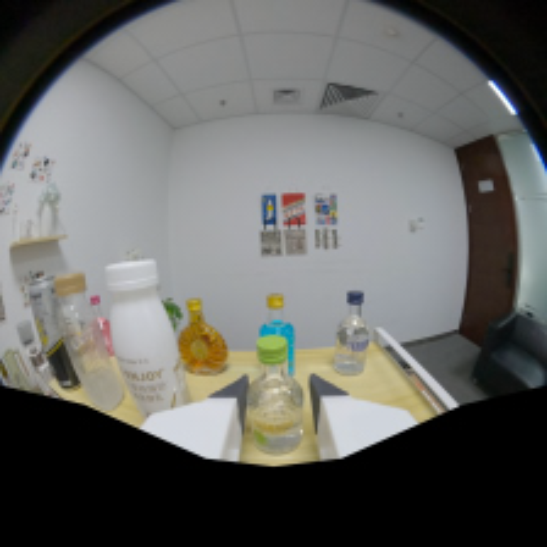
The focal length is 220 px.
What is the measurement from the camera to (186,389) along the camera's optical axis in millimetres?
142

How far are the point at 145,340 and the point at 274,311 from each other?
137 millimetres

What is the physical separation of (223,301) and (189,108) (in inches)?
76.15

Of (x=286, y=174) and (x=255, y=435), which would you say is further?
(x=286, y=174)

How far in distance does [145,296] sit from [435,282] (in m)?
2.629

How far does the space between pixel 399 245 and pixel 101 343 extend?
226.0cm

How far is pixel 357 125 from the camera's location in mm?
1676

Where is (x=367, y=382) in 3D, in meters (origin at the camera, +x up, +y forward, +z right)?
(-0.122, 0.204, 0.107)

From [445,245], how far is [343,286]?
55.41 inches

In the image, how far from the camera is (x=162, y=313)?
0.131 meters

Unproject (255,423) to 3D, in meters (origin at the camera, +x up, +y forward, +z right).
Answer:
(-0.100, 0.118, -0.012)

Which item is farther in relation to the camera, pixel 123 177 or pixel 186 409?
pixel 123 177

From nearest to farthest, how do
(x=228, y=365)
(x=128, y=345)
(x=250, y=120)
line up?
(x=128, y=345), (x=228, y=365), (x=250, y=120)

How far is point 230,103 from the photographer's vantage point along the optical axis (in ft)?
4.779

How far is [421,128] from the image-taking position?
4.842ft

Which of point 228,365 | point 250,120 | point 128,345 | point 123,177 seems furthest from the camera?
point 250,120

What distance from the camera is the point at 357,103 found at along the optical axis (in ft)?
4.539

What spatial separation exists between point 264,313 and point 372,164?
5.983 ft

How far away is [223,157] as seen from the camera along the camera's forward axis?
1.777m

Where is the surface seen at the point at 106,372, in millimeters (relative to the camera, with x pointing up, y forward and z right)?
(-97, 143, -166)

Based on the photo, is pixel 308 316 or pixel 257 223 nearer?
pixel 257 223

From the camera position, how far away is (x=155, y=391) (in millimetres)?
115

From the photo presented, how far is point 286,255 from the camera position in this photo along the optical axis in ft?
6.265
